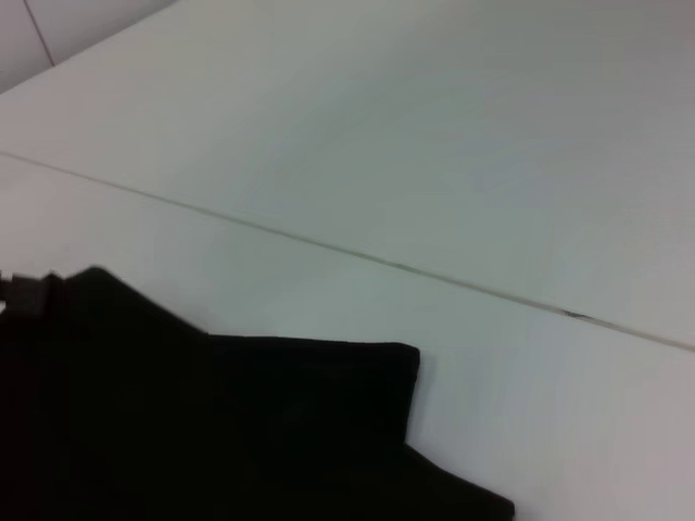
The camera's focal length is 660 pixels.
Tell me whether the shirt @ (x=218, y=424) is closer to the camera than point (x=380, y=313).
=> yes
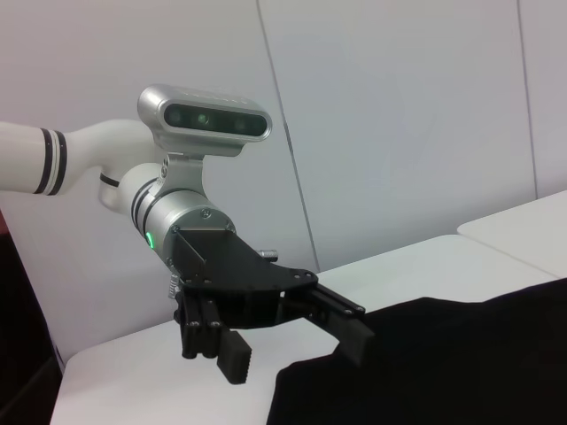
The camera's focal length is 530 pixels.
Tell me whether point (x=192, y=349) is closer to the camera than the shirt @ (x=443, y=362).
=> yes
